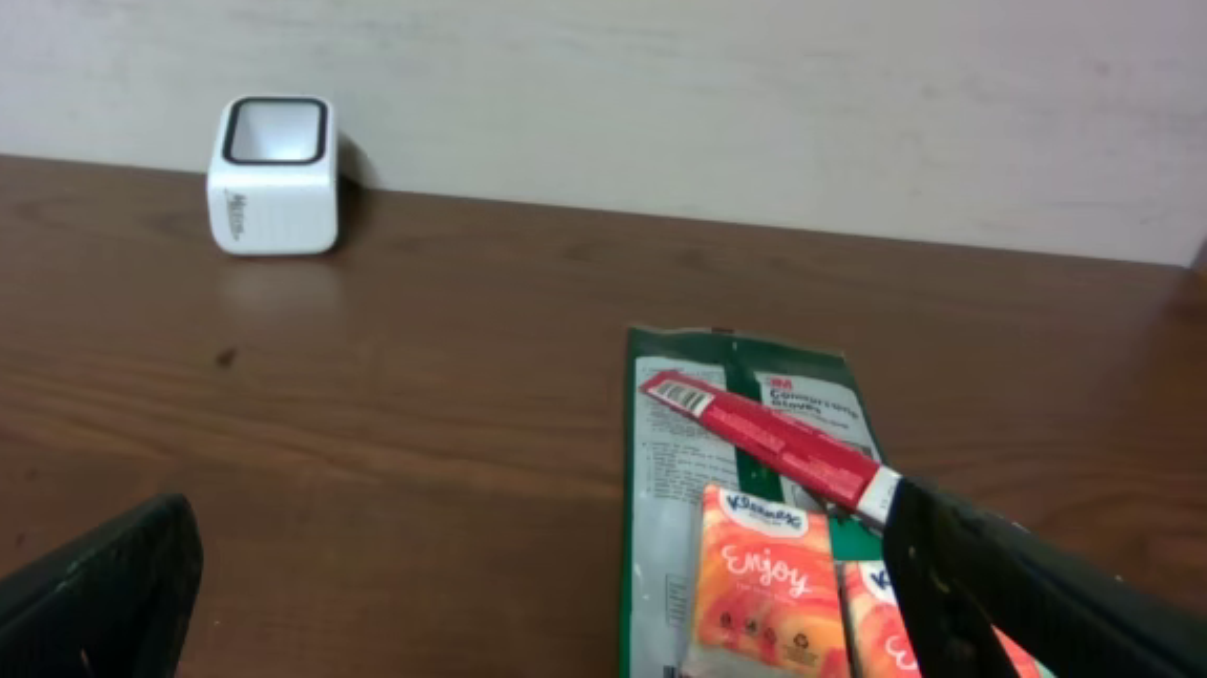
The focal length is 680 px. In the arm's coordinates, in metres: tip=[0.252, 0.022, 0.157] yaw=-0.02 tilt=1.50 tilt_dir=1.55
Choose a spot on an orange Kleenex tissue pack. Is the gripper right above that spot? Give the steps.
Orange Kleenex tissue pack: pixel (767, 628)
Going straight down, the gripper lands: below the picture
Error right in the picture: about 0.085 m
Error up in the picture: about 0.079 m
Picture right, in the arm's axes = (cos(yaw), sin(yaw)) = (cos(-0.02), sin(-0.02)) = (1.000, -0.020)
Picture up, in the arm's axes = (-sin(yaw), cos(yaw)) = (0.020, 1.000)
Move = error right * picture right + error up * picture up = 0.085 * (1.000, -0.020) + 0.079 * (0.020, 1.000) = (0.087, 0.077) m
Goal = tip + move = (0.252, 0.022) + (0.087, 0.077) = (0.339, 0.099) m
Distance to move = sqrt(0.087^2 + 0.077^2) = 0.116 m
Lined up (within 0.02 m)? 0.116 >= 0.02, so no
